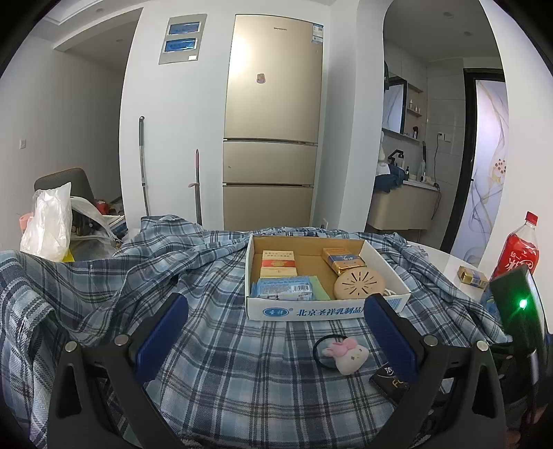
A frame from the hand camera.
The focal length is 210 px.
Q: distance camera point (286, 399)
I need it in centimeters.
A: Looks like 16.0cm.
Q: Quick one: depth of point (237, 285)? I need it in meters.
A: About 0.329m from the camera.
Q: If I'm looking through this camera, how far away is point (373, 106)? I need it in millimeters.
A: That's 1138mm.
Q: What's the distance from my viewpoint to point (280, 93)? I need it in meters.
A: That's 0.967m.
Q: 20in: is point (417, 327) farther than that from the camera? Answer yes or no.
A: No
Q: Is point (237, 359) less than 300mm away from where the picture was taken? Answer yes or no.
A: Yes
